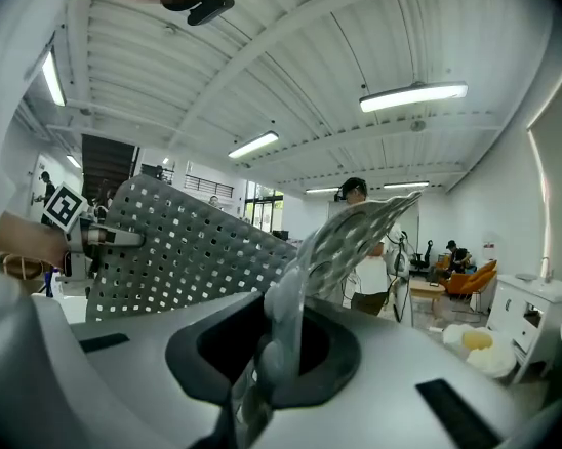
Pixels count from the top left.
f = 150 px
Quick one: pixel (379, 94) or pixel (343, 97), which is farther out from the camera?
Pixel (343, 97)
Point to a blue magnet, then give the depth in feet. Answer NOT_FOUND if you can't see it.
NOT_FOUND
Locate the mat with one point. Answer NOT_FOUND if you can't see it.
(196, 258)
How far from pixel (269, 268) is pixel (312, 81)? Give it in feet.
6.9 ft
